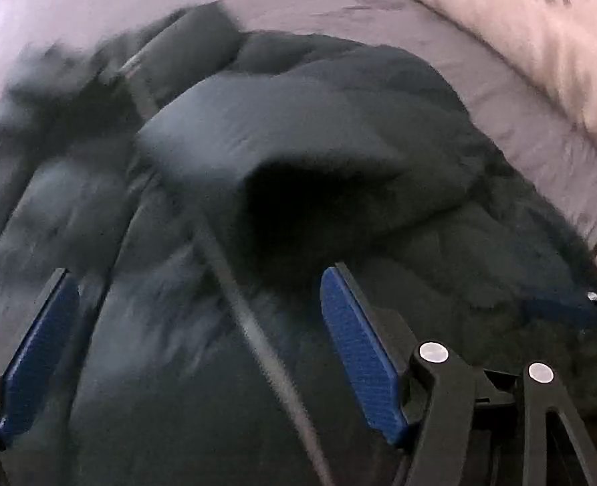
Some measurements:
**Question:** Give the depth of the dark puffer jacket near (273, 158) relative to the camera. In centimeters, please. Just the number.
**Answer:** 21.6

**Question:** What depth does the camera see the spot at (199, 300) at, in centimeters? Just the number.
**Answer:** 22.8

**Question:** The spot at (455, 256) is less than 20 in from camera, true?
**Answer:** Yep

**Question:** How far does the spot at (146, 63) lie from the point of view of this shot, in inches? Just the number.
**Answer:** 12.9

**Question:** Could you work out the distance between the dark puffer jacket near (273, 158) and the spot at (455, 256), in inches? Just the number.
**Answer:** 5.4

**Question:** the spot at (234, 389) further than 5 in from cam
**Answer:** Yep

